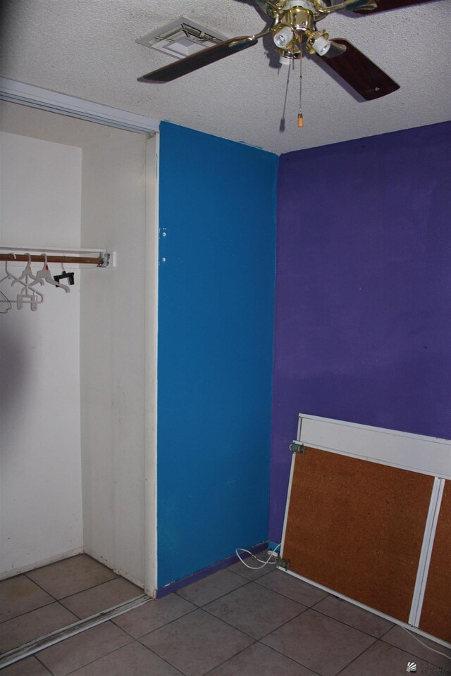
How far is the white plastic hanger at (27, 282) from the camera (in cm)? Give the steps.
Edge pixels: (28, 255), (36, 310)
Actual size: about 30.7 cm
Size in pixels = sqrt((36 - 28)^2 + (310 - 255)^2) = 56 px
Focal length: about 560 px
Distance from the camera = focal length * actual size / size in pixels = 560 * 30.7 / 56 = 307.0 cm
